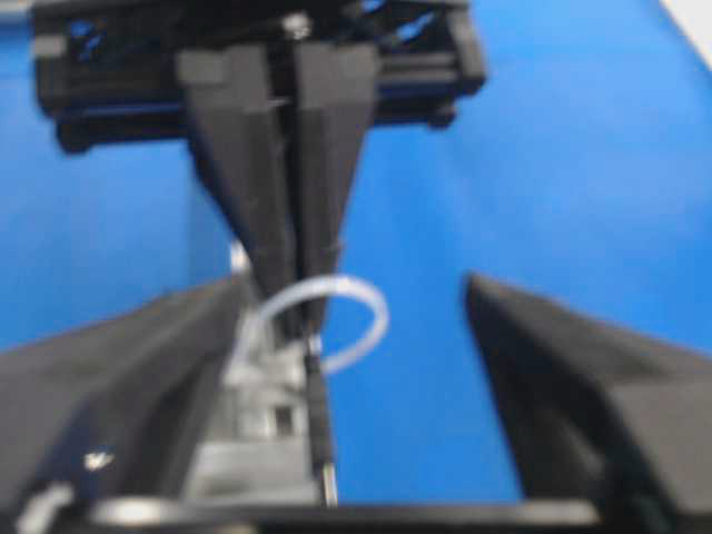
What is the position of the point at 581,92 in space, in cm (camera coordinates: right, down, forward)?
(13.7, -9.8, 40.8)

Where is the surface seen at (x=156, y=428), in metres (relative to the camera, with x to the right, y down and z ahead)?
(-0.033, 0.030, 0.125)

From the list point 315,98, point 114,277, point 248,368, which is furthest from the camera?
point 114,277

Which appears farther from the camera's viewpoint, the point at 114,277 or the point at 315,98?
the point at 114,277

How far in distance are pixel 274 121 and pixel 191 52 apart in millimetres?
31

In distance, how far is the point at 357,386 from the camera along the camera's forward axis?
0.272 metres

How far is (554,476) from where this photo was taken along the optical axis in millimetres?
119

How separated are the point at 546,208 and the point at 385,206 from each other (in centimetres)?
7.9

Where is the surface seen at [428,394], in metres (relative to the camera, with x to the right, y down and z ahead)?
(0.033, 0.051, 0.272)

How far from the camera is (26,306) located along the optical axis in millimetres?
289

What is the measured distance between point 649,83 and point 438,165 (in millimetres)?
155

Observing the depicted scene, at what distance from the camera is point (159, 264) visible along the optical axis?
1.008 ft

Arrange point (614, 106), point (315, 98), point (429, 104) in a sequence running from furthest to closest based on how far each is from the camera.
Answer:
point (614, 106) > point (429, 104) > point (315, 98)

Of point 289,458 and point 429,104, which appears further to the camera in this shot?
point 429,104

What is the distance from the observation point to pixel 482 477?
251 millimetres

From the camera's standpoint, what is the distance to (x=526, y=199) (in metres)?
0.347

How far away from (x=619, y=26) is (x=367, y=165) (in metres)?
0.221

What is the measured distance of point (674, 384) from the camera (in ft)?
0.271

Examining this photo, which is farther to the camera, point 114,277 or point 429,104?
point 114,277

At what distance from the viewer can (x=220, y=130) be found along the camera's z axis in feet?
0.661

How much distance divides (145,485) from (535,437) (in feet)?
0.223

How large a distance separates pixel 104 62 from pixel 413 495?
175 mm

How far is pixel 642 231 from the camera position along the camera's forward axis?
0.337 metres
